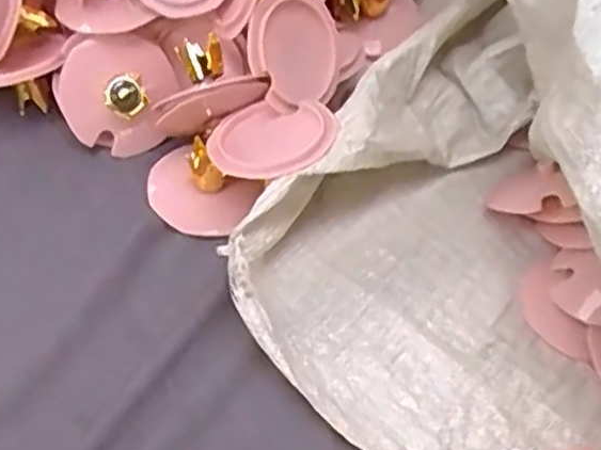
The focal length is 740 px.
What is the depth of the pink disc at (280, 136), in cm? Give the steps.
Endpoints: (211, 162), (333, 114)
True size ≈ 7.8 cm
Size in the image = √((333 − 211)² + (162 − 114)²) = 131 px
Distance from the camera = focal length × true size / size in the image = 740 × 7.8 / 131 = 44.1 cm
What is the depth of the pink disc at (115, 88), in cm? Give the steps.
Endpoints: (53, 89), (179, 89)
True size ≈ 8.2 cm
Size in the image = 179 − 53 = 126 px
Distance from the camera = focal length × true size / size in the image = 740 × 8.2 / 126 = 48.2 cm
